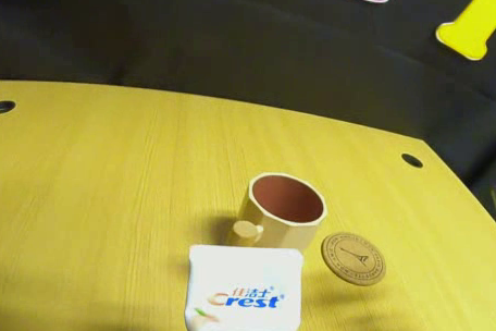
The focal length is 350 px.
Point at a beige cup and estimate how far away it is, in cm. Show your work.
Location: (268, 230)
Edge pixels: (243, 203), (316, 230)
Span in the image = √((316 − 243)² + (230 − 203)²) = 78 px
Real span ≈ 7.0 cm
Distance from the camera = focal length × real span / span in the image = 350 × 7.0 / 78 = 31.4 cm
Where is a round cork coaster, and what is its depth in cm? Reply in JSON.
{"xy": [355, 260], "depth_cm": 40.9}
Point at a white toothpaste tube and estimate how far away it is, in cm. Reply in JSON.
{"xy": [243, 279], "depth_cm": 13.4}
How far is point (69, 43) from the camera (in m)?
0.510
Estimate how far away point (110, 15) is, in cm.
48.2
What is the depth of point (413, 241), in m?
0.477
